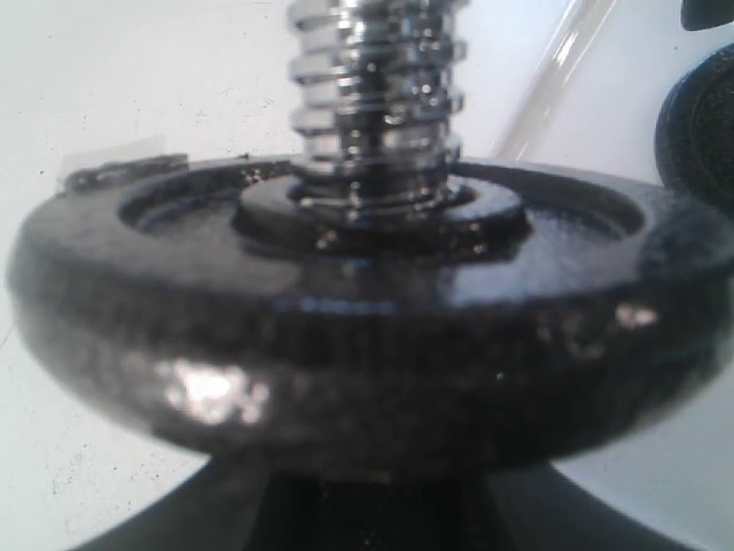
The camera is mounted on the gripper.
Prompt: Does the surface at (57, 515) sit beyond the 530 millimeters mark from the camera?
Response: no

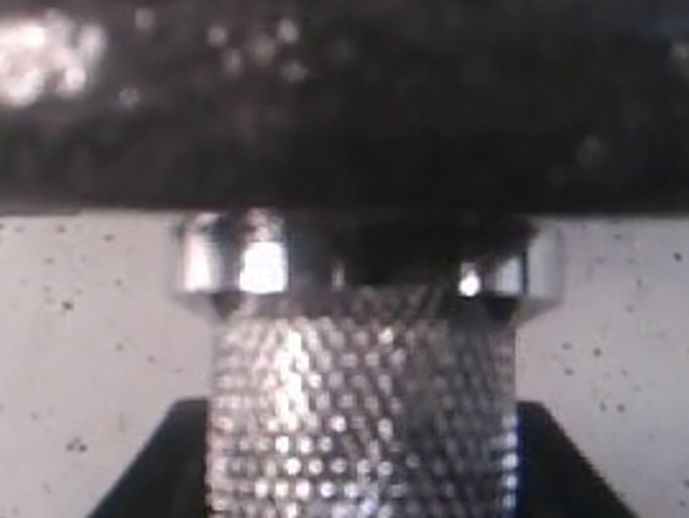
Prompt: Does the twin disc at (371, 95) sit beyond the 25 millimeters mark from the camera?
Response: yes

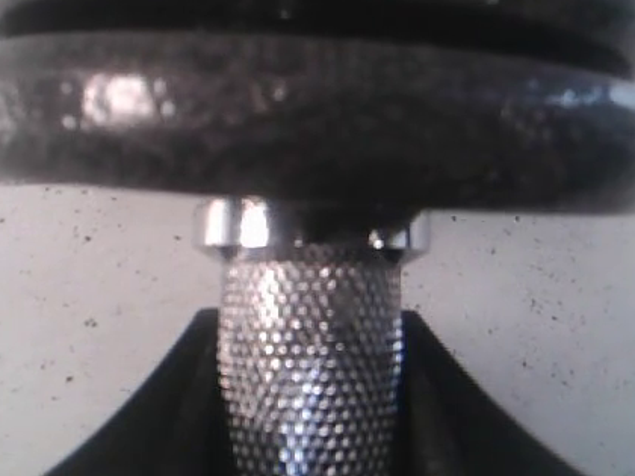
Prompt: Does the twin disc at (309, 130) sit beyond the 70 millimeters mark from the camera?
Response: no

